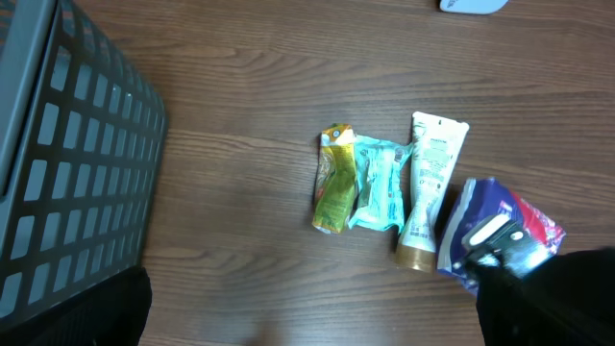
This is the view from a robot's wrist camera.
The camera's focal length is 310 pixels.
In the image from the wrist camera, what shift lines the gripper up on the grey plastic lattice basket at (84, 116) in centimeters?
16.6 centimetres left, then 0.9 centimetres up.
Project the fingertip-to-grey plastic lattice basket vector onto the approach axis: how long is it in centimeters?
Around 15.3 centimetres.
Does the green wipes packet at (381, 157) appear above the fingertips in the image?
Yes.
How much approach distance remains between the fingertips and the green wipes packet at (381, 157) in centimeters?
Around 30.2 centimetres.
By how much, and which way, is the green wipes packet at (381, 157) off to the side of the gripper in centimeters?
9.3 centimetres right.
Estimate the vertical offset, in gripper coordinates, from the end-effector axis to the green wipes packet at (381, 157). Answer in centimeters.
8.6 centimetres down.
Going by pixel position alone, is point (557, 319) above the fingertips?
No.
